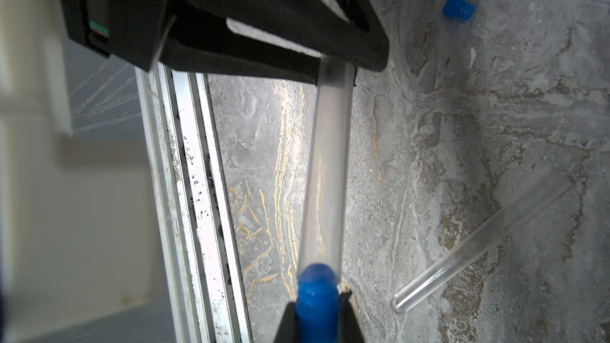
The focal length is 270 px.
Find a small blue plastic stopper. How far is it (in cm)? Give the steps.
Location: (317, 327)
Edges: (296, 307), (338, 307)
Apparent size = 338 - 296 = 42 px
Actual size ≈ 1.3 cm
Distance = focal length · actual size / apparent size = 270 · 1.3 / 42 = 8.4 cm
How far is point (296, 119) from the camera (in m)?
0.248
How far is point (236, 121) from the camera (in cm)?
26.7
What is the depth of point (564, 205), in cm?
18.9
